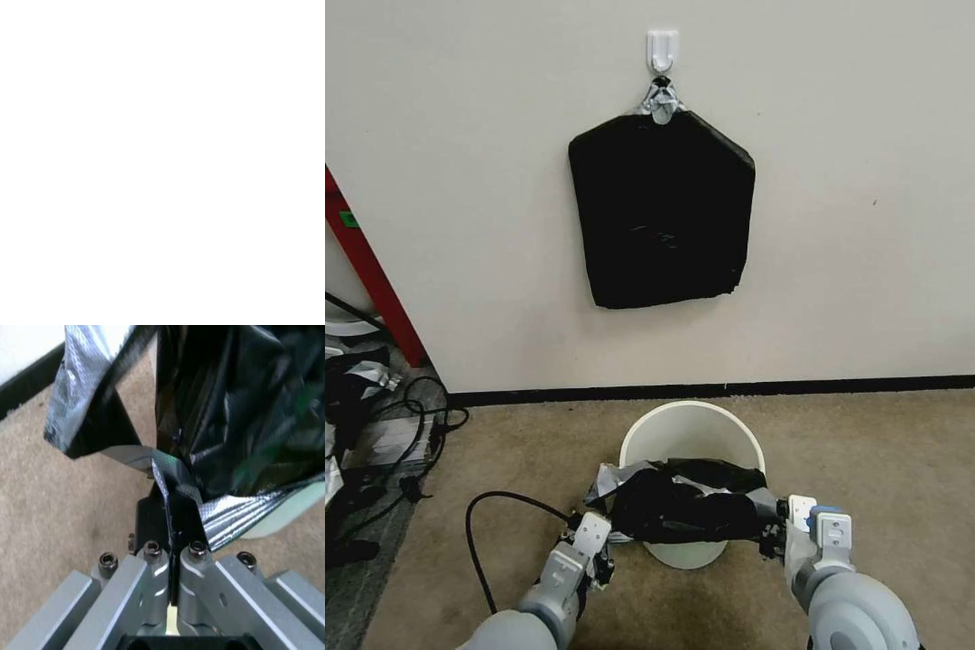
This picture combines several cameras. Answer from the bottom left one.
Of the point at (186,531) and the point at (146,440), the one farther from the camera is the point at (146,440).
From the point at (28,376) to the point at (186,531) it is 0.49 m.
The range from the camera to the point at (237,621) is 0.08 m.
